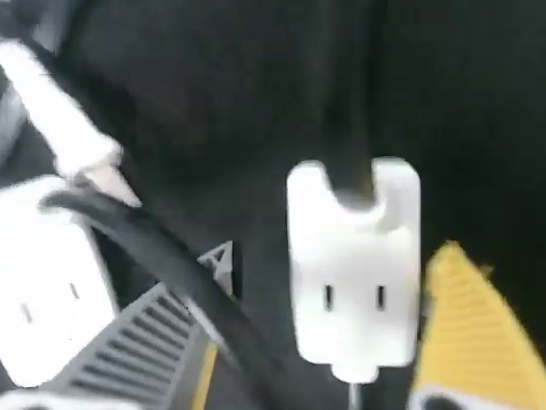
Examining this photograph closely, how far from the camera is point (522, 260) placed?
0.419ft

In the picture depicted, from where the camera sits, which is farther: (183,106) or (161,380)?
(183,106)

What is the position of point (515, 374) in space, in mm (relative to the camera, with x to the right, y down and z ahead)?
(41, 29, 83)

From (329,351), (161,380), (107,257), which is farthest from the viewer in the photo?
(107,257)

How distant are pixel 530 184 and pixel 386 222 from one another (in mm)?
43

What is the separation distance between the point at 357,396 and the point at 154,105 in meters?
0.103

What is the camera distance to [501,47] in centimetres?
11.8

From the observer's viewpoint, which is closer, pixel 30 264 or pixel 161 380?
pixel 161 380

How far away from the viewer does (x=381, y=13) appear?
4.74 inches

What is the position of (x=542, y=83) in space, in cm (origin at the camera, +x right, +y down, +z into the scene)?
(6.7, -3.0, 11.9)

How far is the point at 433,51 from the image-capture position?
0.395ft

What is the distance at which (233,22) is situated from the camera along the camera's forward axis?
0.126 m

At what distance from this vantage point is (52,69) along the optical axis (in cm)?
13.5

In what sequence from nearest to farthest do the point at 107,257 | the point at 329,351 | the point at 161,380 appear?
the point at 161,380
the point at 329,351
the point at 107,257

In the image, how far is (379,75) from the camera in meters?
0.123

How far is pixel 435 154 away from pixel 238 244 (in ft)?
0.194

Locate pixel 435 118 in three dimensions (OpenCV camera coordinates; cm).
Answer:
(4.2, -2.3, 12.3)

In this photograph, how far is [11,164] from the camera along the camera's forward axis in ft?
0.468

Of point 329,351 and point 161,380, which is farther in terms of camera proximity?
point 329,351

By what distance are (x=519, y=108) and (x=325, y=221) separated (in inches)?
2.28

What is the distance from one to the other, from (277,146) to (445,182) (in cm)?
4.6

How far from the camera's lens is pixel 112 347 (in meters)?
0.091
